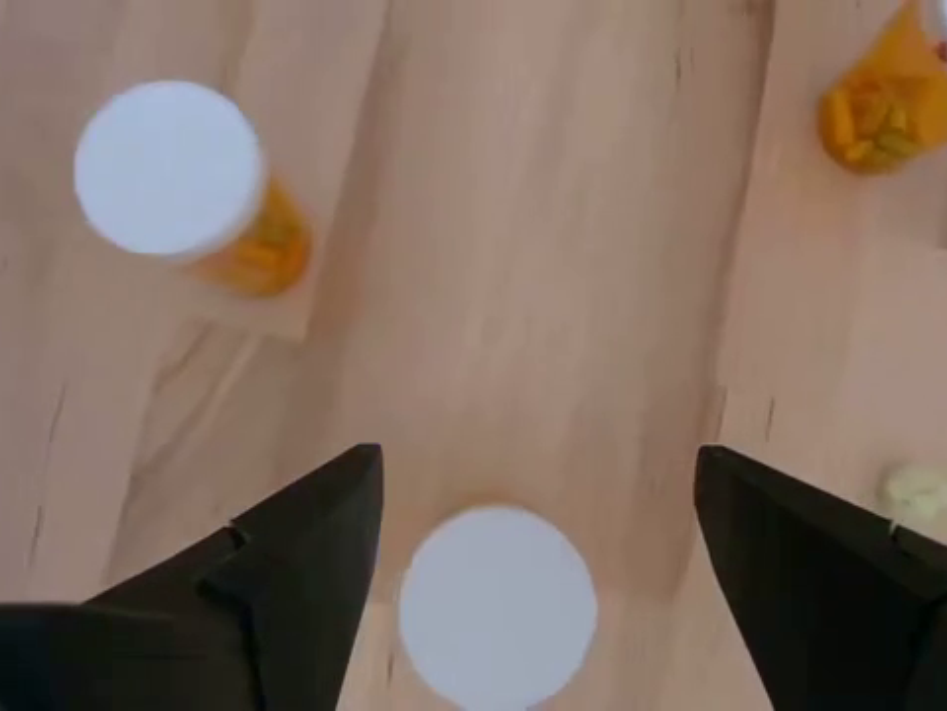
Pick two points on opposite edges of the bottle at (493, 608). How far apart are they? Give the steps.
Physical size ≈ 4.4 cm
Edge pixels: (399, 608), (596, 608)
Size in pixels = 596 - 399 = 197 px
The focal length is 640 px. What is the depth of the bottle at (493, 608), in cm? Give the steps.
Distance from the camera = focal length · physical size / size in pixels = 640 · 4.4 / 197 = 14.3 cm
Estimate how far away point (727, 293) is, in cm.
21.9
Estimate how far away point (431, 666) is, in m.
0.136
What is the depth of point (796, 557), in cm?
7.8
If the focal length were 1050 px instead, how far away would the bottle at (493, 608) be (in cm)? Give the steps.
Distance from the camera = focal length · physical size / size in pixels = 1050 · 4.4 / 197 = 23.5 cm
